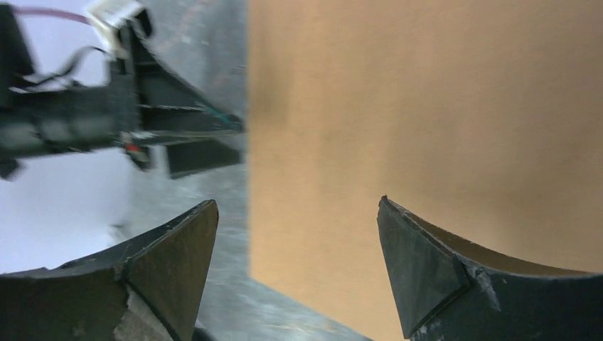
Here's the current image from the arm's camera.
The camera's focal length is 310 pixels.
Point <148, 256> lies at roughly 8.1 cm from the camera.
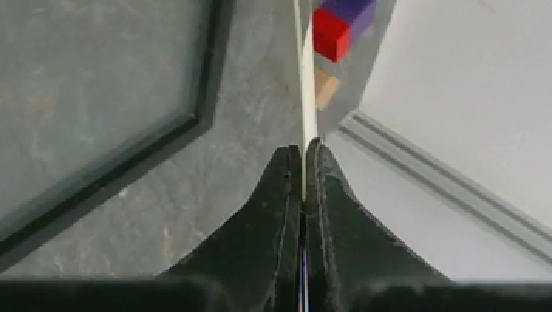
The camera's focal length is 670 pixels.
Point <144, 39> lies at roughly 36.0 cm from the camera.
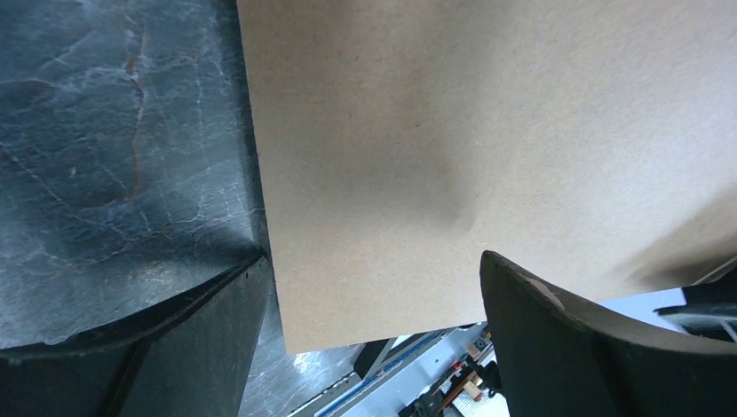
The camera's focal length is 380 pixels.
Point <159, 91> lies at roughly 8.4 cm from the camera.
